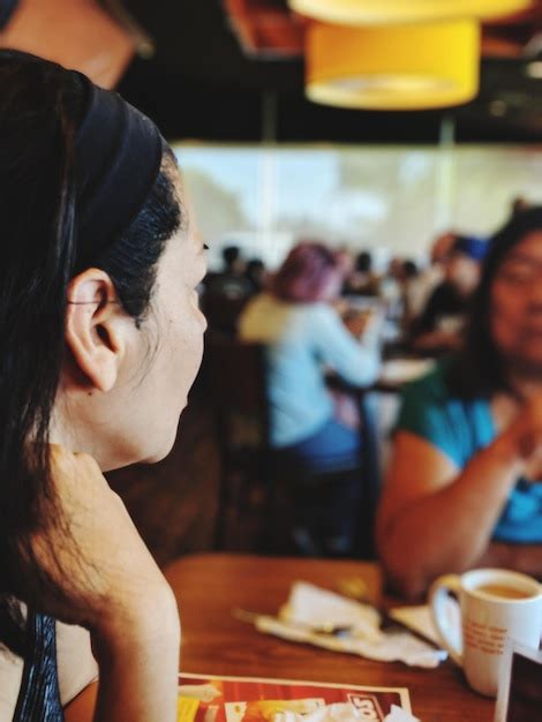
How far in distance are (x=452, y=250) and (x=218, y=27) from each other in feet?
11.6

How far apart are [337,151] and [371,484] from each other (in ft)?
34.3

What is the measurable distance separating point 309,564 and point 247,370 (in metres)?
1.65

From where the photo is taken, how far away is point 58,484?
0.57 meters

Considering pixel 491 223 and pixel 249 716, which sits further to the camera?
pixel 491 223

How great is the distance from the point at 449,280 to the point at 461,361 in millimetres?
3972

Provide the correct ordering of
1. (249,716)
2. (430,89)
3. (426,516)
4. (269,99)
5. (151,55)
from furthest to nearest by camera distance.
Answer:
1. (269,99)
2. (151,55)
3. (430,89)
4. (426,516)
5. (249,716)

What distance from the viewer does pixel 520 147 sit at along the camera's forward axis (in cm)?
1327

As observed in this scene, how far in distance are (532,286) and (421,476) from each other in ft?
1.35

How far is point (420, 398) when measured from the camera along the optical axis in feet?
5.59

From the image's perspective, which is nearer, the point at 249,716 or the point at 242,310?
the point at 249,716

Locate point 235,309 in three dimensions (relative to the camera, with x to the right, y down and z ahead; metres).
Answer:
(-0.25, -0.36, 6.15)

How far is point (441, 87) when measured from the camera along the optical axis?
4586 mm

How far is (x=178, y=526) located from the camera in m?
4.13

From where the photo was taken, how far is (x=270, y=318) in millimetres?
3785

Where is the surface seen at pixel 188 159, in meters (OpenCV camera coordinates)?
(-1.24, -3.02, 13.12)

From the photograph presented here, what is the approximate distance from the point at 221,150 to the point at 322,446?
10092 millimetres

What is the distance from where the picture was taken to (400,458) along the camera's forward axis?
1669 millimetres

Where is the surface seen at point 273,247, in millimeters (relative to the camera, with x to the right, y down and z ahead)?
(43, -1695, 13031)

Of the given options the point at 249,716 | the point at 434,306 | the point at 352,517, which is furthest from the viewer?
the point at 434,306

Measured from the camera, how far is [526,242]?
164 centimetres

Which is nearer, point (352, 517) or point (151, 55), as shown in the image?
point (352, 517)

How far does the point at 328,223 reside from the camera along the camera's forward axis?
43.4 feet
